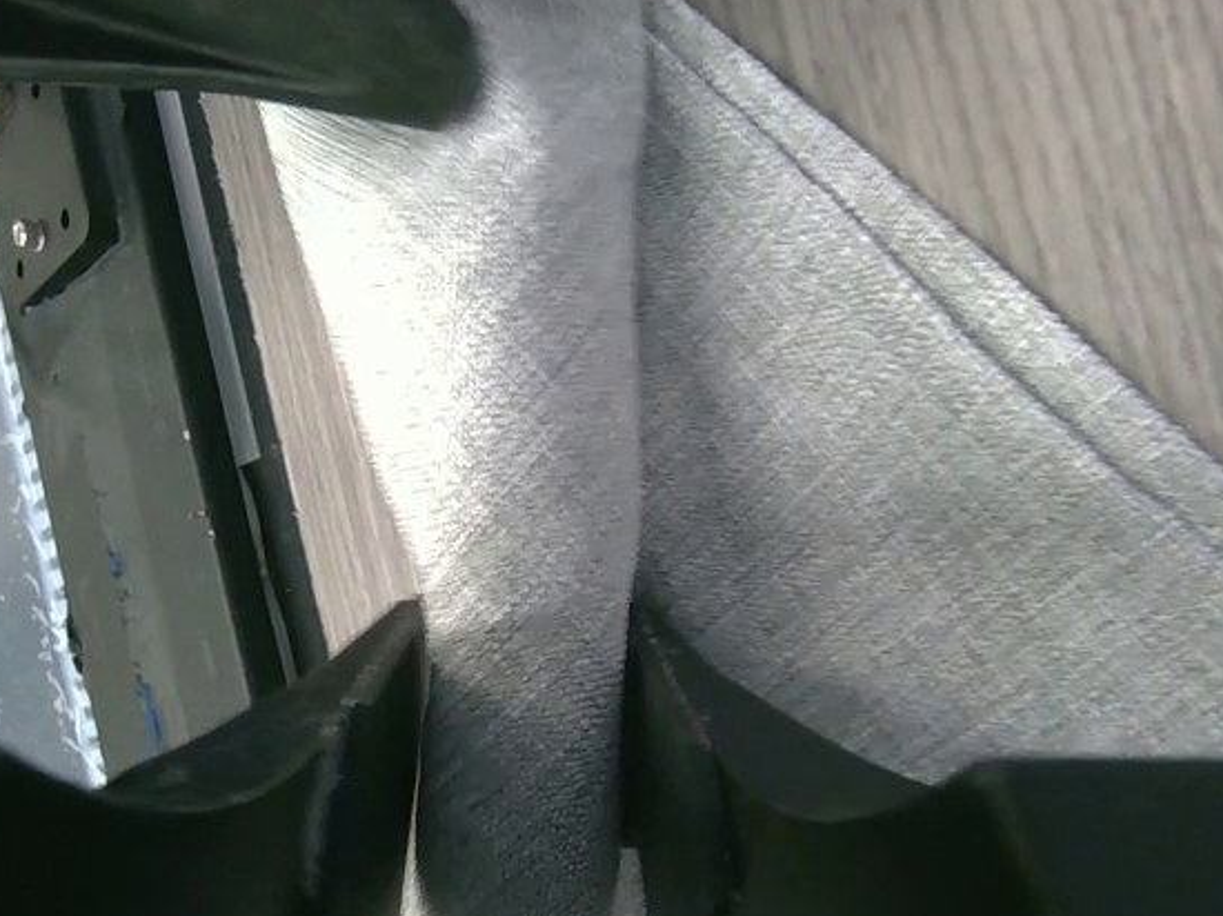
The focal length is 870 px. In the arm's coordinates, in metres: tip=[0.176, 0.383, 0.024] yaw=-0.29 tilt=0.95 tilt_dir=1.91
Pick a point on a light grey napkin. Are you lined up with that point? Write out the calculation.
Light grey napkin: pixel (923, 523)
Spot straight below the gripper: (569, 611)
Offset right in the image: about 0.061 m
Offset up in the image: about 0.023 m
Image right, in the arm's axes = (cos(yaw), sin(yaw)) = (cos(-0.29), sin(-0.29)) = (0.958, -0.286)
Image up, in the arm's axes = (-sin(yaw), cos(yaw)) = (0.286, 0.958)
Move = offset right * image right + offset up * image up = 0.061 * (0.958, -0.286) + 0.023 * (0.286, 0.958) = (0.065, 0.005) m
New position = tip + move = (0.176, 0.383) + (0.065, 0.005) = (0.241, 0.388) m
Length of the move = sqrt(0.065^2 + 0.005^2) = 0.065 m
Lined up (within 0.02 m)? 0.065 >= 0.02, so no
